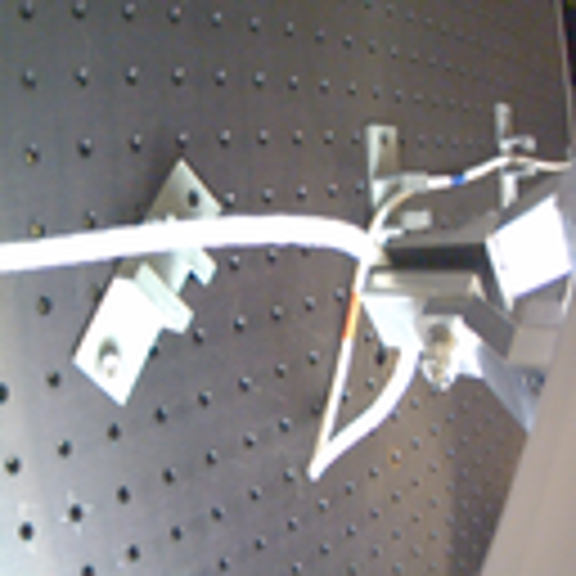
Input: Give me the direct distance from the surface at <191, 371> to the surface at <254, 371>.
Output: 3.8 cm.
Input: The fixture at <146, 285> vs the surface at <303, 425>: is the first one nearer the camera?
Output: Yes.
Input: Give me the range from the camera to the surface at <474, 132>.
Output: 39.3 cm.
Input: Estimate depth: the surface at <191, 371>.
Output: 23.1 cm.
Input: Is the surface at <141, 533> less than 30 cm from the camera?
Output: Yes.
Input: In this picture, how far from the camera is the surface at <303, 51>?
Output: 27.1 cm.
